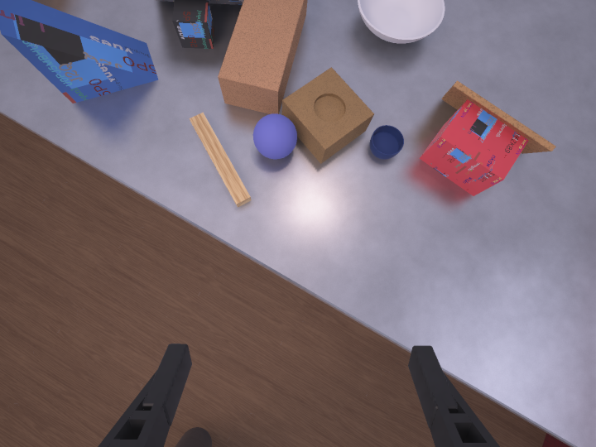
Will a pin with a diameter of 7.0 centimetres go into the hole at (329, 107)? no
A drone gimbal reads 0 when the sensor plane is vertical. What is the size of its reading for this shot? approx. 76 degrees
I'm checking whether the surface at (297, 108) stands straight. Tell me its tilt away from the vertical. approx. 89 degrees
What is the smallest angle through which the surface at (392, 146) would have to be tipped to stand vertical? approx. 90 degrees
